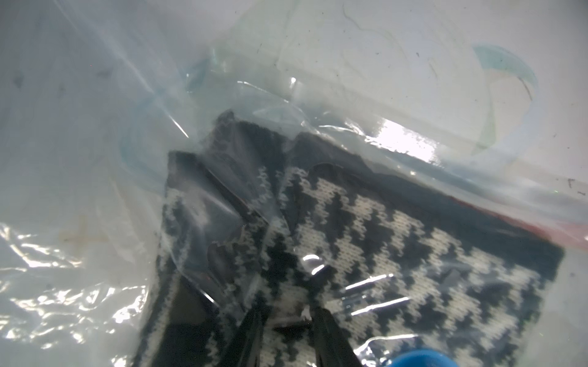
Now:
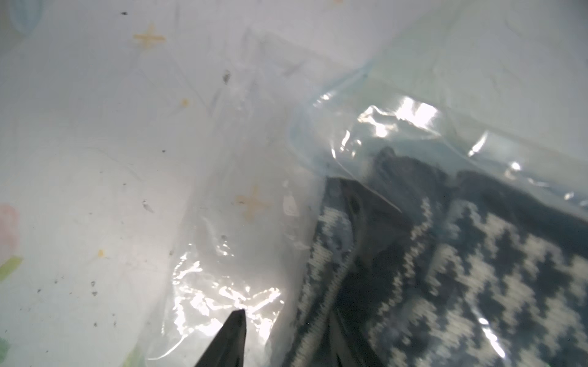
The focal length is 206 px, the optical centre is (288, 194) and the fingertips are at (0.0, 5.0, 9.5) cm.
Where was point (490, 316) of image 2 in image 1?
[322, 281]
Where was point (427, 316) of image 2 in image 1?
[262, 290]
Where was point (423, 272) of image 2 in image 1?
[260, 246]
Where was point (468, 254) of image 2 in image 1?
[297, 224]
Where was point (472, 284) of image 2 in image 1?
[303, 253]
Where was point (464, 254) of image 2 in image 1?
[293, 225]
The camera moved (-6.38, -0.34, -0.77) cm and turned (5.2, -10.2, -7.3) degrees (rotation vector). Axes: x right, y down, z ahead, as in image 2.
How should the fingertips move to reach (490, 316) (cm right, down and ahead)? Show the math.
Same point in image 1: (322, 281)
Lens distortion: small
Corrected for the turn = (322, 281) rotated by (-5.2, 10.2, 7.3) degrees = (350, 315)
Parallax in x = 350 - 490 = -140 px
Pixels from centre = 350 - 288 = 62 px
Depth = (focal length * move right - pixels from centre * move ahead) / parallax = (206 * (-6.38) - 62 * (-0.77)) / (-140) = (-1314.28 - (-47.74)) / (-140) = -1266.54 / (-140) = 9.0 cm
Right of the camera ≈ 8.9 cm
Down from the camera ≈ 5.0 cm
Offset = (right, down, depth) - fingertips = (8.9, 5.0, 9.0) - (0.0, 5.0, 9.5) = (8.9, 0.0, -0.5) cm
Would closing now pinch that exact spot? no
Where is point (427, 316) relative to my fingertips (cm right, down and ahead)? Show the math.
Same point in image 1: (262, 290)
Lens distortion: small
Corrected for the turn = (262, 290) rotated by (-5.2, 10.2, 7.3) degrees = (285, 311)
Parallax in x = 285 - 427 = -142 px
Pixels from centre = 285 - 288 = -3 px
Depth = (focal length * move right - pixels from centre * move ahead) / parallax = (206 * (-6.38) - (-3) * (-0.77)) / (-142) = (-1314.28 - 2.31) / (-142) = -1316.59 / (-142) = 9.3 cm
Right of the camera ≈ 6.3 cm
Down from the camera ≈ 5.1 cm
Offset = (right, down, depth) - fingertips = (6.3, 5.1, 9.3) - (0.0, 5.0, 9.5) = (6.3, 0.1, -0.2) cm
Would closing now pinch that exact spot? no
